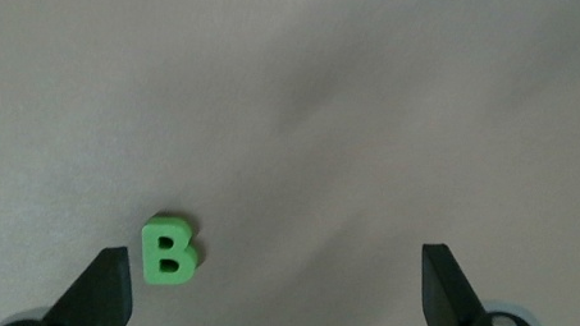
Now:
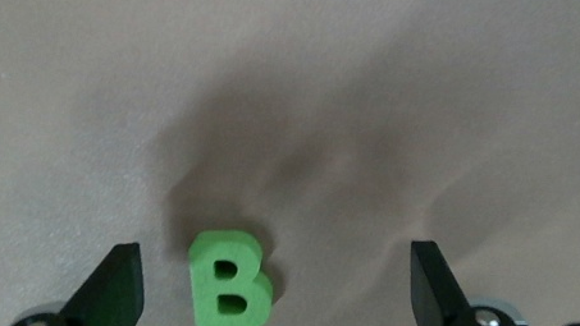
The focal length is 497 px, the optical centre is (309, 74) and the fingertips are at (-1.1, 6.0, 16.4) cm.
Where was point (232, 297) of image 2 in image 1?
[169, 261]
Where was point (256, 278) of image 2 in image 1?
[186, 249]
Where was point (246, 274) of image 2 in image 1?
[179, 246]
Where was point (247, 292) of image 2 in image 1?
[179, 258]
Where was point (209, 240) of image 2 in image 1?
[156, 223]
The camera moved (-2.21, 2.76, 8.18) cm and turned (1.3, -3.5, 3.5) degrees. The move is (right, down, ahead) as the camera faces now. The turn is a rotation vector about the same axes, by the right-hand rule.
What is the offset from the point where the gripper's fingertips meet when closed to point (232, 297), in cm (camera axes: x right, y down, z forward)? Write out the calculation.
Match in image 1: (169, 261)
Lens distortion: small
Corrected for the turn = (169, 261) rotated by (-1.3, 3.5, -3.5) degrees = (212, 278)
Parallax in x = 212 − 232 = -20 px
Pixels from centre = 212 − 309 = -97 px
Depth = (focal length × move right − pixels from centre × move ahead) ÷ parallax = (497 × (-2.21) − (-97) × 8.18) ÷ (-20) = (-1098.37 − (-793.46)) ÷ (-20) = -304.91 ÷ (-20) = 15.2 cm
Right of the camera = (x − centre x) × depth ÷ focal length = (232 − 309) × 15.2 ÷ 497 = -2.4 cm
Down from the camera = (y − centre y) × depth ÷ focal length = (297 − 74) × 15.2 ÷ 497 = 6.8 cm
From the fingertips = (right, down, depth) − fingertips = (-2.4, 6.8, 15.2) − (-1.1, 6.0, 16.4) = (-1.3, 0.8, -1.2) cm
Would the fingertips close on that exact spot? yes
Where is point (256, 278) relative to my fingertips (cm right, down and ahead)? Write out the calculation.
Match in image 1: (186, 249)
Lens distortion: small
Corrected for the turn = (186, 249) rotated by (-1.3, 3.5, -3.5) degrees = (228, 266)
Parallax in x = 228 − 256 = -28 px
Pixels from centre = 228 − 309 = -81 px
Depth = (focal length × move right − pixels from centre × move ahead) ÷ parallax = (497 × (-2.21) − (-81) × 8.18) ÷ (-28) = (-1098.37 − (-662.58)) ÷ (-28) = -435.79 ÷ (-28) = 15.6 cm
Right of the camera = (x − centre x) × depth ÷ focal length = (256 − 309) × 15.6 ÷ 497 = -1.7 cm
Down from the camera = (y − centre y) × depth ÷ focal length = (278 − 74) × 15.6 ÷ 497 = 6.4 cm
From the fingertips = (right, down, depth) − fingertips = (-1.7, 6.4, 15.6) − (-1.1, 6.0, 16.4) = (-0.6, 0.4, -0.8) cm
Would the fingertips close on that exact spot? yes
